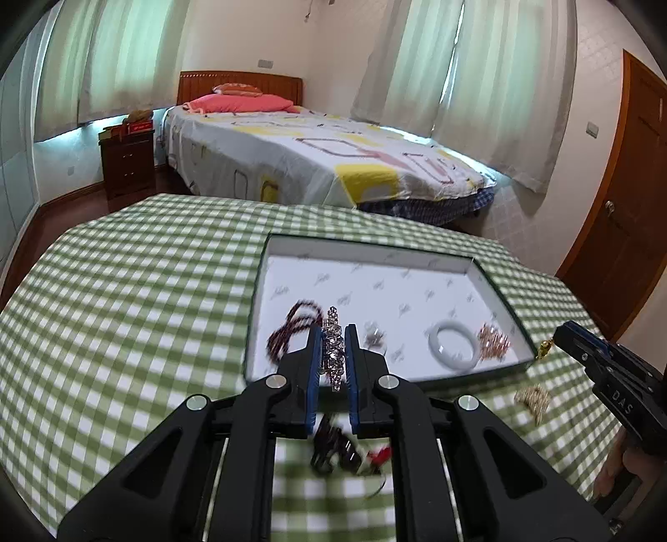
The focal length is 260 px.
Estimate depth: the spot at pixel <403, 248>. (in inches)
14.4 inches
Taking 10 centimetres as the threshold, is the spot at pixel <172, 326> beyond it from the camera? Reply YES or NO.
YES
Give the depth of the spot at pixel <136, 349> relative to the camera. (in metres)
0.186 metres
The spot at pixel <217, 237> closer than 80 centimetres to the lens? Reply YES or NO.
YES
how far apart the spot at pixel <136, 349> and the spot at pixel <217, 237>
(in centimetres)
21.3 centimetres
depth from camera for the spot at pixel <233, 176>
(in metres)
0.803 metres
